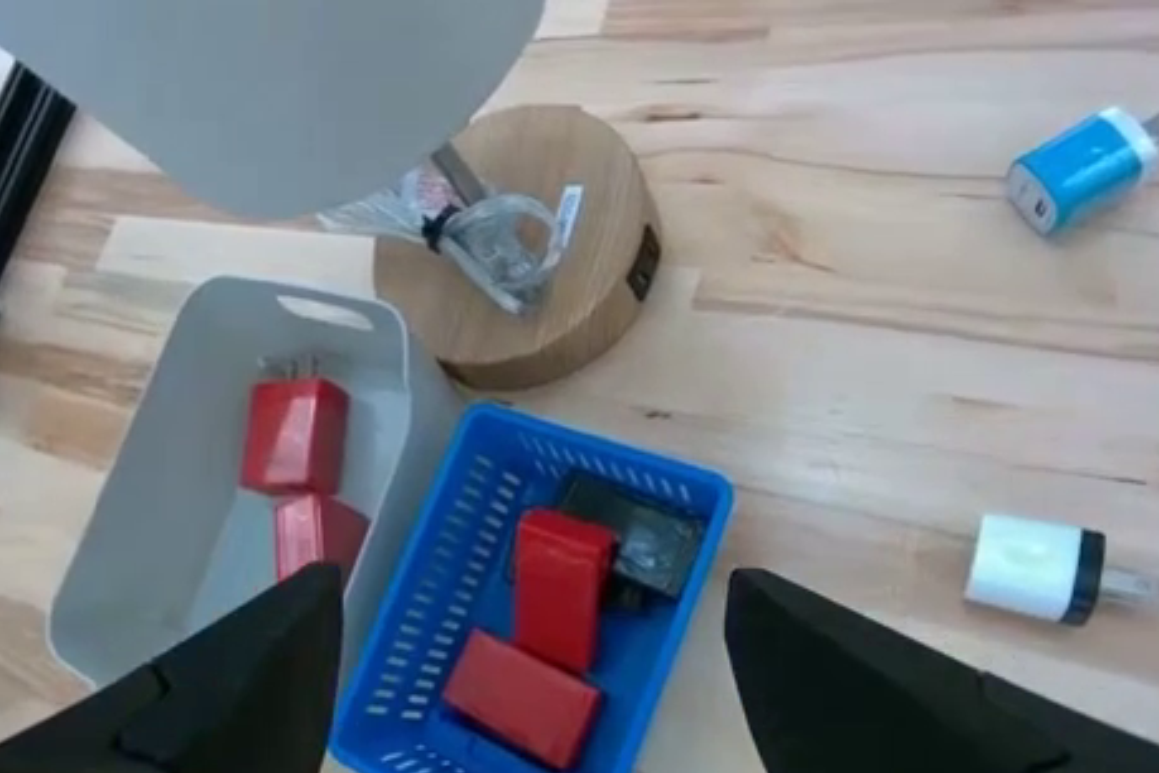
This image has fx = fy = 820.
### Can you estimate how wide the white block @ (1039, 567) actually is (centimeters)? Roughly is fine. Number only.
3

